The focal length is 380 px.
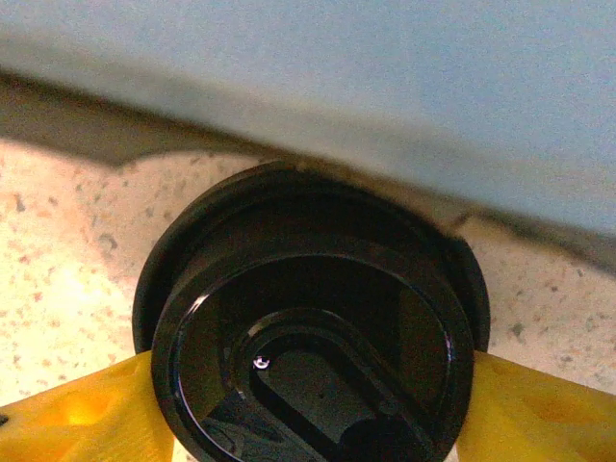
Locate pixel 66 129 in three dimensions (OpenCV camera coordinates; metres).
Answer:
(-0.054, -0.024, 0.084)

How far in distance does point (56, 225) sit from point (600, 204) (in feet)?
0.438

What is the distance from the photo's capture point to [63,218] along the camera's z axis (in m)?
0.090

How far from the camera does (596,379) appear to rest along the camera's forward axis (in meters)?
0.110

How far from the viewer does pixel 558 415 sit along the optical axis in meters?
0.070

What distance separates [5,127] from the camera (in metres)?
0.083

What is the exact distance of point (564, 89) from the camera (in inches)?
3.28

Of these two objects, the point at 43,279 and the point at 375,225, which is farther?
the point at 43,279

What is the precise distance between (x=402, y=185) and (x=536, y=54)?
0.041m

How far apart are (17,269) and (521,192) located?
0.415 ft

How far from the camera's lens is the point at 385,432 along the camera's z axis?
0.263ft

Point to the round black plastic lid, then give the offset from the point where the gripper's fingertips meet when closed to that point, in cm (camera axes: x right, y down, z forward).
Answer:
(313, 356), offset (-0.1, -1.0, -1.8)

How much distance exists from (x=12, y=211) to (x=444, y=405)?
0.358 feet

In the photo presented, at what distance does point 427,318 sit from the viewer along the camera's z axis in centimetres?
7.6

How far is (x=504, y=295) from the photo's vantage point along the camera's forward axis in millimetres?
100

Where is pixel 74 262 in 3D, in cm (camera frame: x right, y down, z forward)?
(-5.9, 0.7, 9.4)
